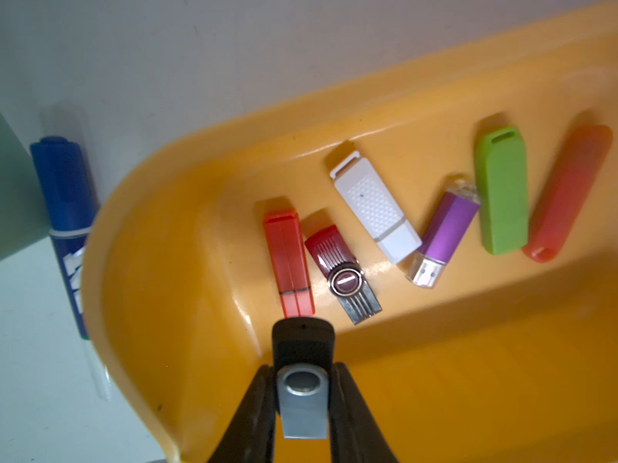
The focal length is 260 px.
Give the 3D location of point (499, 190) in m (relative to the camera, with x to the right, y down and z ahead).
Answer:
(0.087, -0.018, 0.120)

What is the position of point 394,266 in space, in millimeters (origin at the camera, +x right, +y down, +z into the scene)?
(46, 17, 141)

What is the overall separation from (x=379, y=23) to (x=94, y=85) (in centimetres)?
11.5

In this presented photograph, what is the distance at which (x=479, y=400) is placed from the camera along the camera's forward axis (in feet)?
0.466

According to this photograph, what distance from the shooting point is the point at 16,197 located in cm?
10.0

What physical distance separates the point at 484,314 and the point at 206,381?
0.158 meters

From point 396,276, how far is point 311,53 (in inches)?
4.29

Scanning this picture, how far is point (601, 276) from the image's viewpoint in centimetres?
15.4

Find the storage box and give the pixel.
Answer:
(177, 168)

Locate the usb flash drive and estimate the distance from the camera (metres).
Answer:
[301, 384], 0.086 metres

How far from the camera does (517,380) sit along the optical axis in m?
0.146

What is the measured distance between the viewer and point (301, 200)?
12.3 cm

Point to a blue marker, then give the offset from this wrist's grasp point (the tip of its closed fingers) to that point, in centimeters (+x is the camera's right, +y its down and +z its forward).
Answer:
(65, 191), offset (-9.6, -6.4, 0.6)

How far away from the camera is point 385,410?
0.484 ft

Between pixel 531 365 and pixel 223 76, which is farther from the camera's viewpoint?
pixel 531 365

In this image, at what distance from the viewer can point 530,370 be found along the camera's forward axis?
0.487ft

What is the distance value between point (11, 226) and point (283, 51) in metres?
0.121

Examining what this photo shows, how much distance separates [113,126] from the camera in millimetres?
107

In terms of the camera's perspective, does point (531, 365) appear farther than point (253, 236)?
Yes

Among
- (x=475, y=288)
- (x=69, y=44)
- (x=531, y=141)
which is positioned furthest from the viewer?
(x=475, y=288)
